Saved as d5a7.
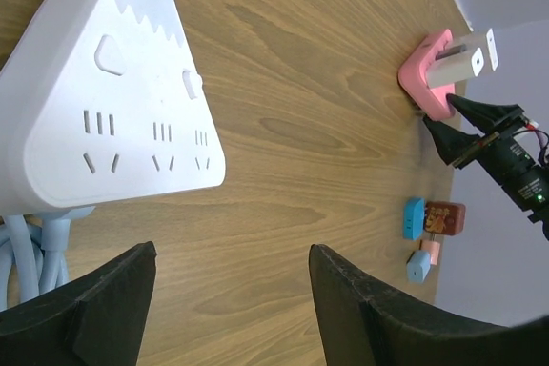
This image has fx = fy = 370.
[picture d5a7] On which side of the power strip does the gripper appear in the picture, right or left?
right
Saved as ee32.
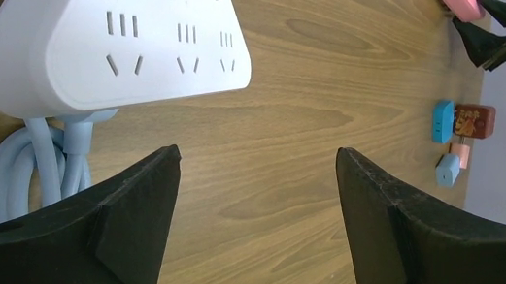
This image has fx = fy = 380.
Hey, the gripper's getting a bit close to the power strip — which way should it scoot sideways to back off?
right
